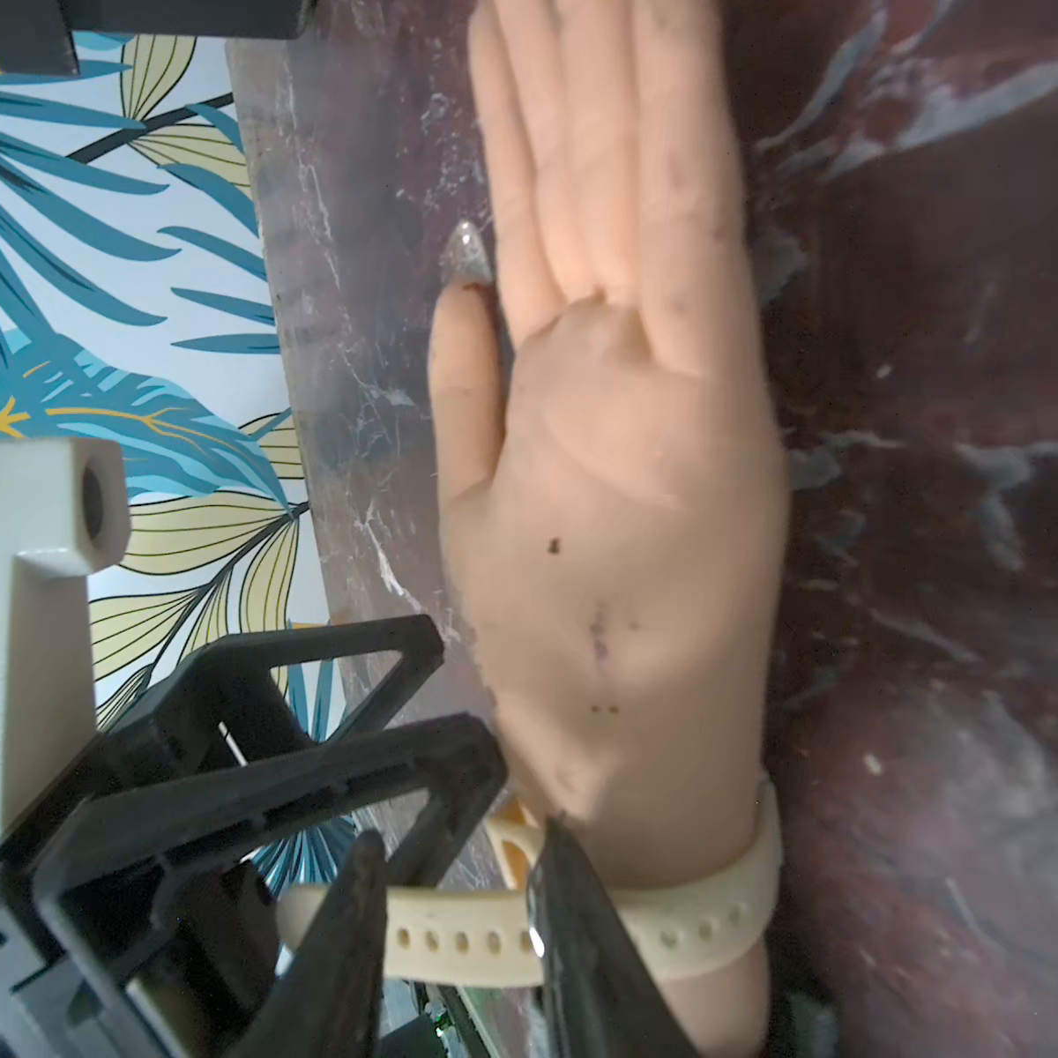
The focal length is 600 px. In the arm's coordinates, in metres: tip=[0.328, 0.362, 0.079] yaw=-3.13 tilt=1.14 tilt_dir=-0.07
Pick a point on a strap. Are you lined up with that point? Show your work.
Strap: pixel (458, 938)
Spot straight below the gripper: (592, 804)
Gap right in the image ≈ -0.007 m
Gap up in the image ≈ -0.028 m
Image right, in the arm's axes = (cos(yaw), sin(yaw)) = (cos(-3.13), sin(-3.13)) = (-1.000, -0.012)
Image up, in the arm's axes = (-sin(yaw), cos(yaw)) = (0.012, -1.000)
Move = gap right × image right + gap up × image up = -0.007 × (-1.000, -0.012) + (-0.028) × (0.012, -1.000) = (0.007, 0.028) m
Target = tip + move = (0.328, 0.362) + (0.007, 0.028) = (0.335, 0.390) m
Distance to move = √(0.007² + 0.028²) = 0.029 m
Lined up (within 0.02 m)? 0.029 ≥ 0.02, so no
